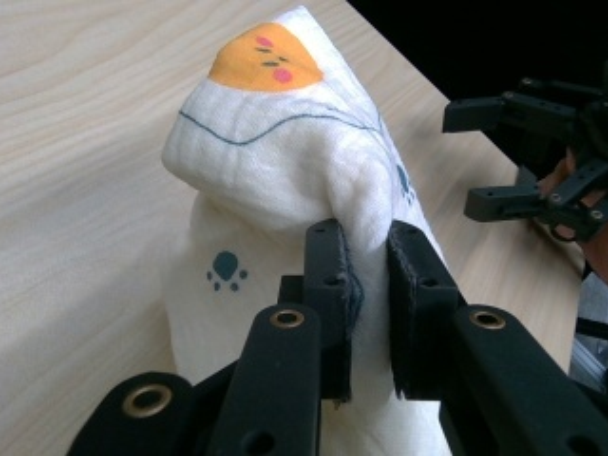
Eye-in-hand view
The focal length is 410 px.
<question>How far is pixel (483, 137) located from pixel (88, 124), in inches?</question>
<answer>~13.0in.</answer>
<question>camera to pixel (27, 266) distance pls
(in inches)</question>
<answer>~6.6in.</answer>
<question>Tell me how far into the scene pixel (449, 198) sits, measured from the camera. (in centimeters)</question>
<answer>~31.4cm.</answer>
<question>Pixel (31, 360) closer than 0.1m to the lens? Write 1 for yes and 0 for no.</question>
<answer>0</answer>
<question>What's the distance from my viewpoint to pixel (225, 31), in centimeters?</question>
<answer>~29.5cm.</answer>
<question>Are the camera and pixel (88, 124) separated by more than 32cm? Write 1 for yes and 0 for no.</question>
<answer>0</answer>
